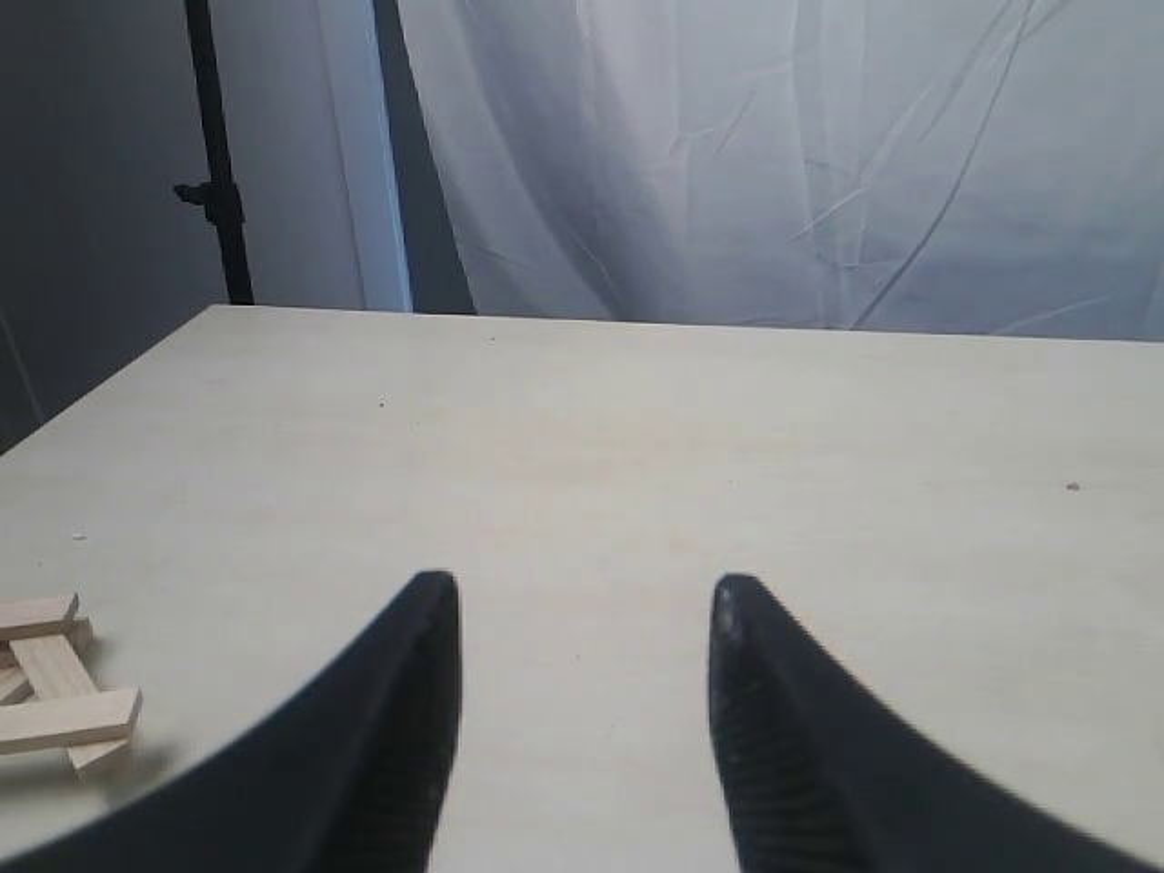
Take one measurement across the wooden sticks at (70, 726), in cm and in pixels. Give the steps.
Real size ≈ 1.8 cm
Endpoints: (66, 698), (73, 746)
Apparent size = √((73 - 66)² + (746 - 698)²) = 49 px
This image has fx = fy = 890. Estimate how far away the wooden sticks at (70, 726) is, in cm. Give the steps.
Depth = focal length · real size / apparent size = 890 · 1.8 / 49 = 32.7 cm
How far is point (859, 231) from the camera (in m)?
0.783
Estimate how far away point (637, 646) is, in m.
0.380
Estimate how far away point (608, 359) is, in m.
0.632
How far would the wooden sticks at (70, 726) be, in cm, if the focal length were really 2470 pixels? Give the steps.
Depth = focal length · real size / apparent size = 2470 · 1.8 / 49 = 90.7 cm
